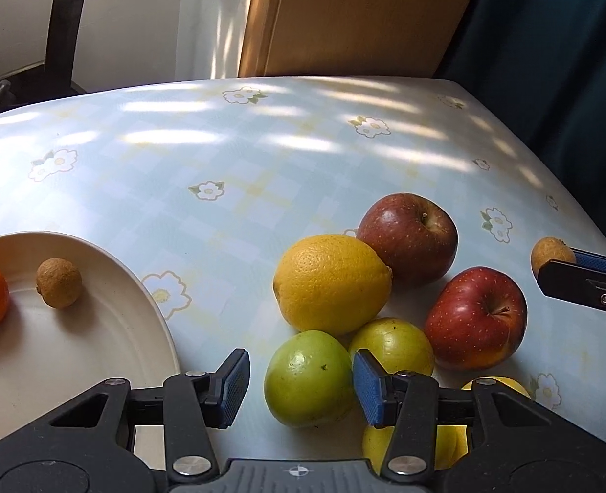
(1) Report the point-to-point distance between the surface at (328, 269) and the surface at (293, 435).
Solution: around 9.0 cm
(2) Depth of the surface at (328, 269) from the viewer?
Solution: around 18.1 cm
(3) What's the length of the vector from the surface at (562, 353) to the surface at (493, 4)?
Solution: around 52.1 cm
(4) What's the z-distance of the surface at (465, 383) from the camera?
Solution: around 20.7 cm
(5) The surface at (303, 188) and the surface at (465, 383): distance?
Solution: around 18.9 cm
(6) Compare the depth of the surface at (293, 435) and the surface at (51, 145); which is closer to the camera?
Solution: the surface at (293, 435)
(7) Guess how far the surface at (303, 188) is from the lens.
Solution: around 28.6 cm
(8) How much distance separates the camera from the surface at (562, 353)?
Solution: around 24.6 cm
